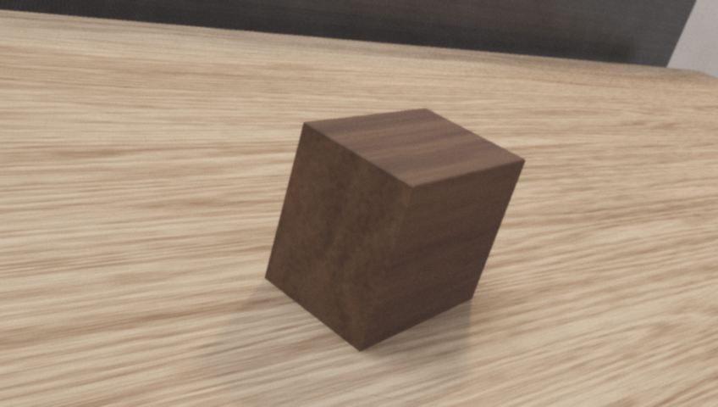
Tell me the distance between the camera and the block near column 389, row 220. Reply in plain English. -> The range from the camera to the block near column 389, row 220 is 265 mm.
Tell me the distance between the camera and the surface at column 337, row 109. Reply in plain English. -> The range from the camera to the surface at column 337, row 109 is 529 mm.
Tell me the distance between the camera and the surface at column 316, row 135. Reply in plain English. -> The range from the camera to the surface at column 316, row 135 is 281 mm.
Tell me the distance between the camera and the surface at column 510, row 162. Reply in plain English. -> The range from the camera to the surface at column 510, row 162 is 305 mm.
